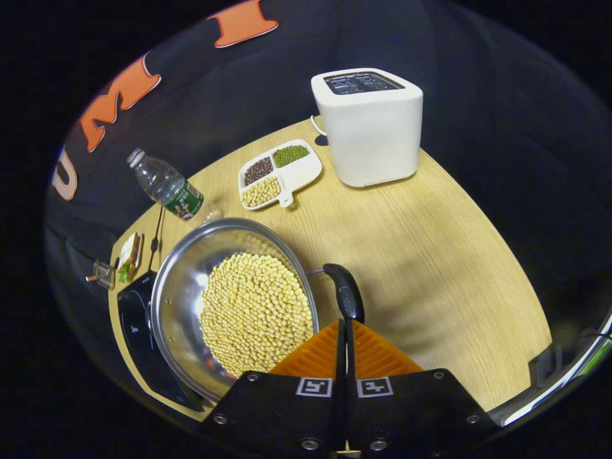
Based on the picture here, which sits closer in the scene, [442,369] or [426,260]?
[442,369]

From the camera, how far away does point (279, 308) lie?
0.724 ft

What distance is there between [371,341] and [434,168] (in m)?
0.276

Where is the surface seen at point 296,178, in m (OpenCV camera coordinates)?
(-0.016, -0.088, 0.310)

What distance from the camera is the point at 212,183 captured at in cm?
42.2

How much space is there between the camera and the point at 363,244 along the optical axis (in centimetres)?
23.0

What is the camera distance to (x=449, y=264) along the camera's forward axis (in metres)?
0.182

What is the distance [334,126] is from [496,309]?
276 millimetres

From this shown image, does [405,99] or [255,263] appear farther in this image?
[255,263]

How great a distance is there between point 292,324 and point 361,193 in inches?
8.03

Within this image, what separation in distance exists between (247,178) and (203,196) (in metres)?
0.090

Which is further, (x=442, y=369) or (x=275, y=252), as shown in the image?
(x=275, y=252)

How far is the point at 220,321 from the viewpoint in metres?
0.242

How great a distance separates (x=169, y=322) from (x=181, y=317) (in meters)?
0.023

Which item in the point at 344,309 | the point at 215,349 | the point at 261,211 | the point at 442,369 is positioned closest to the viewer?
the point at 442,369

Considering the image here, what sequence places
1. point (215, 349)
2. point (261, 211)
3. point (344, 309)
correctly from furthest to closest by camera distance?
point (261, 211), point (215, 349), point (344, 309)

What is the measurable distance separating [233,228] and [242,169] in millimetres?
183

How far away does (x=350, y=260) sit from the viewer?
0.742 feet

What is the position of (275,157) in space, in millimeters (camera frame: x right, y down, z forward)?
(-58, -149, 361)

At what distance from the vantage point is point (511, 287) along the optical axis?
0.136 meters

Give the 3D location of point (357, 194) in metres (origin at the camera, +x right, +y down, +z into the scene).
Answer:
(0.068, -0.054, 0.271)

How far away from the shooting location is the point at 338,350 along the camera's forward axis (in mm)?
94

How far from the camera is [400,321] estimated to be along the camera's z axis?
172 millimetres
